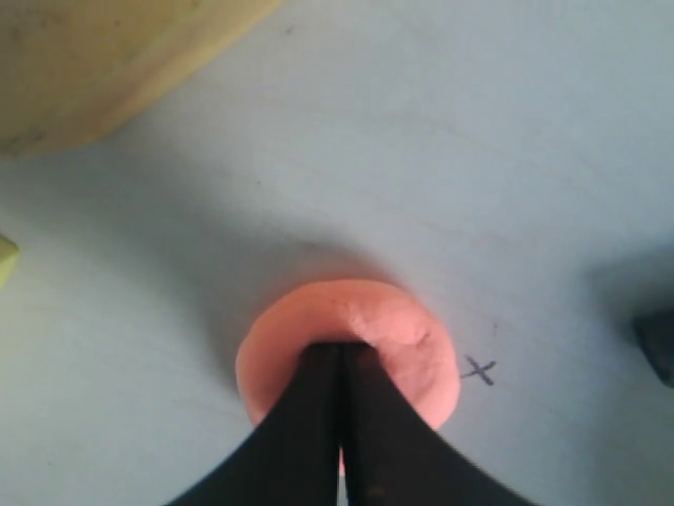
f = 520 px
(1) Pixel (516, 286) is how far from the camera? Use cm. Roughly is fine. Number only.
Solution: 12
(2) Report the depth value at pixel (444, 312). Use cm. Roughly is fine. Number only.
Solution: 13
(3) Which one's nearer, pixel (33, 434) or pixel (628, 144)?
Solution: pixel (628, 144)
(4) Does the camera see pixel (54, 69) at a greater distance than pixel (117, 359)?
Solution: No
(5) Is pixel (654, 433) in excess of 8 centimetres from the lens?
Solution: Yes
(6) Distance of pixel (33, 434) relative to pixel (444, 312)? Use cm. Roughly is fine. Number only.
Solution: 12
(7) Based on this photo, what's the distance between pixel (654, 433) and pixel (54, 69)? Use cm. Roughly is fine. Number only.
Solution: 15
